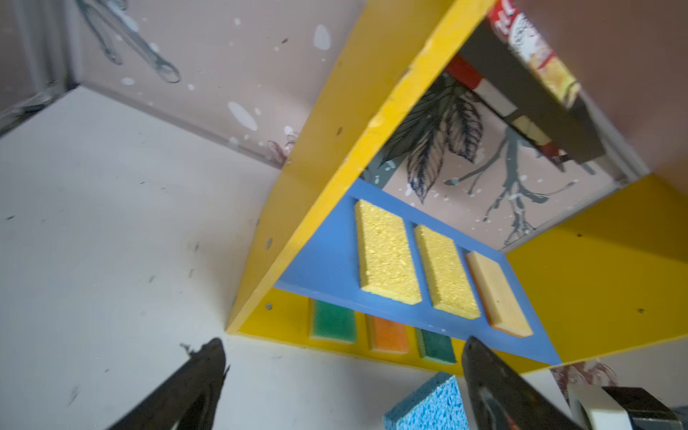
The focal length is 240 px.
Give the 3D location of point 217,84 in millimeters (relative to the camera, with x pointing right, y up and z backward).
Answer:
(-228, 213, -439)

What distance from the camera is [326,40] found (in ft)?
1.35

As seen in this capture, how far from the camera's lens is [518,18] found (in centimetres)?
30.9

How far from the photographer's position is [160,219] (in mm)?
330

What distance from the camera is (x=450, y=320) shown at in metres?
0.31

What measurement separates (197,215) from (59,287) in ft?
0.50

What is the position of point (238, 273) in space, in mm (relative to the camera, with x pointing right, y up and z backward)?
(-149, -85, -345)

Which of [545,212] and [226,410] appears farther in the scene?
[545,212]

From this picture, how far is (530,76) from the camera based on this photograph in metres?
0.30

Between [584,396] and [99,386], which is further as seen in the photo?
[99,386]

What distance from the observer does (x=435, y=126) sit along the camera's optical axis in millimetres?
539

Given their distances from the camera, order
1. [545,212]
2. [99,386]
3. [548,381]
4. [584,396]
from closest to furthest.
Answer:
[584,396] < [99,386] < [548,381] < [545,212]

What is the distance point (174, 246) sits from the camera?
32.0 centimetres

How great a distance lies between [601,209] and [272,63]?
0.62 metres

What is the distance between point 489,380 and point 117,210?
411 millimetres

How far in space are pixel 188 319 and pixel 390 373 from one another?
300 mm

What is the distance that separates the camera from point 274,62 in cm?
42.5
